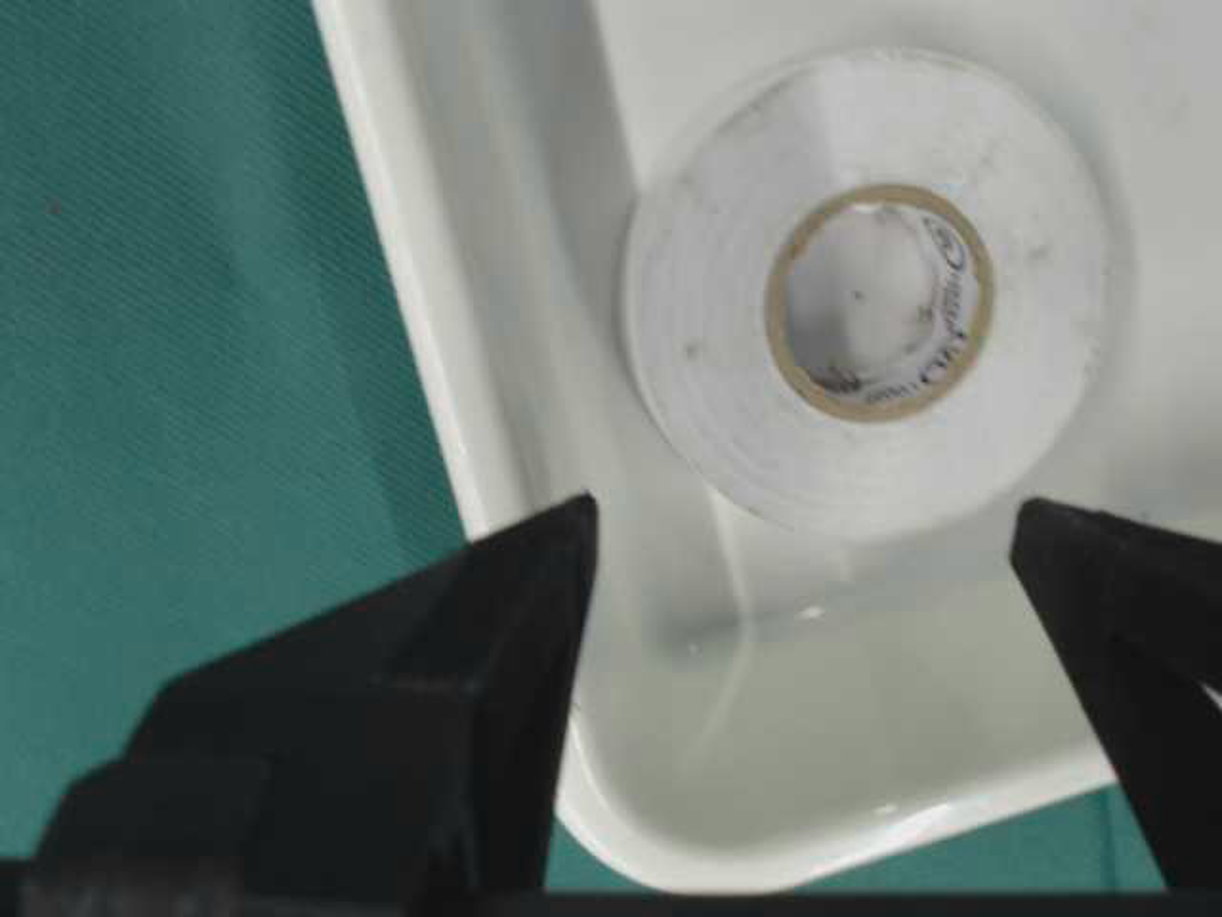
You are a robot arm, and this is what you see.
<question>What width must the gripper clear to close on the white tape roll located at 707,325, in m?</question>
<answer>My estimate is 0.077 m.</answer>
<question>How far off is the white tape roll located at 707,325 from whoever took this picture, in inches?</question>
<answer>The camera is 7.5 in from the white tape roll located at 707,325.</answer>
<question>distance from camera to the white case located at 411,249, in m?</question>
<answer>The camera is 0.159 m from the white case located at 411,249.</answer>
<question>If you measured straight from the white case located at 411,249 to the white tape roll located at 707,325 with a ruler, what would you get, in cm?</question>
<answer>Straight line: 5.1 cm.</answer>
